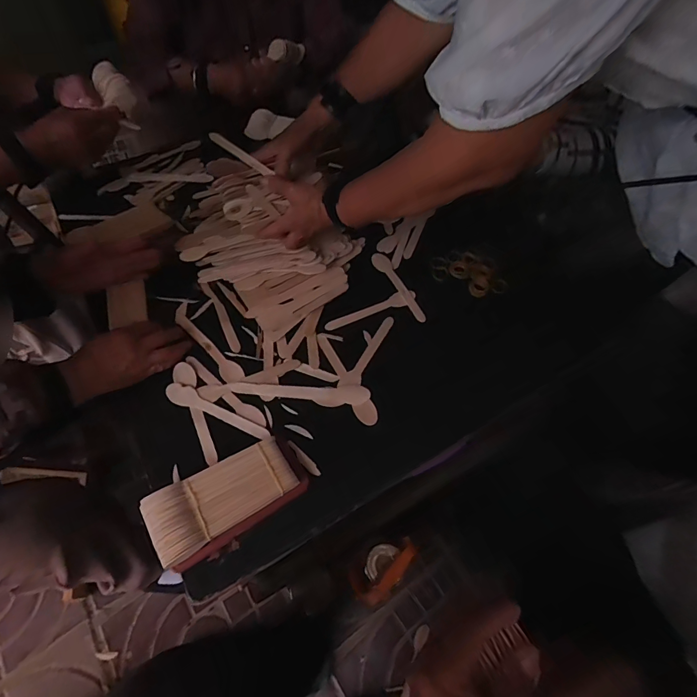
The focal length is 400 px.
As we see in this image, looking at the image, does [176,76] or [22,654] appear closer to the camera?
[22,654]

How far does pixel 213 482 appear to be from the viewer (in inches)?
17.90

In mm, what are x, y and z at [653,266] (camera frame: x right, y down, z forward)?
(431, -116, 560)

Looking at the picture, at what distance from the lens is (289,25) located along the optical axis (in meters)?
1.047

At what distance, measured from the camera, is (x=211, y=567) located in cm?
43.7

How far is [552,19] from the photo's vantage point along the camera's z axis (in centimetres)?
25.6

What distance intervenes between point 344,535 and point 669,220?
0.615 meters

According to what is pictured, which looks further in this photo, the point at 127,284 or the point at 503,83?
the point at 127,284

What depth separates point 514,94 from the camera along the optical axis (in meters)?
0.291

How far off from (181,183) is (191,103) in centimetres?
31.6

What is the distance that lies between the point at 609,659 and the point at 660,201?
25.82 inches

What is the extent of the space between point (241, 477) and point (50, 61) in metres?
1.242

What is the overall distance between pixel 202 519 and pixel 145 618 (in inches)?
20.53

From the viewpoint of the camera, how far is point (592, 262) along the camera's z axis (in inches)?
26.27

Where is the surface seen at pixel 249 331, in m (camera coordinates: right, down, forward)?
(-0.150, -0.025, 0.603)

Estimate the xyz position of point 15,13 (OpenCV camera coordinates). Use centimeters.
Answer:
(-77.4, -77.9, 92.4)

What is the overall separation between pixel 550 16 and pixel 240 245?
52.8cm

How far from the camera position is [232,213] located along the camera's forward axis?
59.9 centimetres

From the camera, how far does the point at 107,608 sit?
2.509 feet

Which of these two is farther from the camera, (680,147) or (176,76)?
(176,76)

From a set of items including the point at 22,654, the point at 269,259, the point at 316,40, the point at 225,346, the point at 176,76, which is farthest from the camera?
the point at 316,40

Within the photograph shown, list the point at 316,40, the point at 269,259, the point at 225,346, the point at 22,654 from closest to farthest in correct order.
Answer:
the point at 225,346, the point at 269,259, the point at 22,654, the point at 316,40

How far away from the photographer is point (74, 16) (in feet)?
4.314
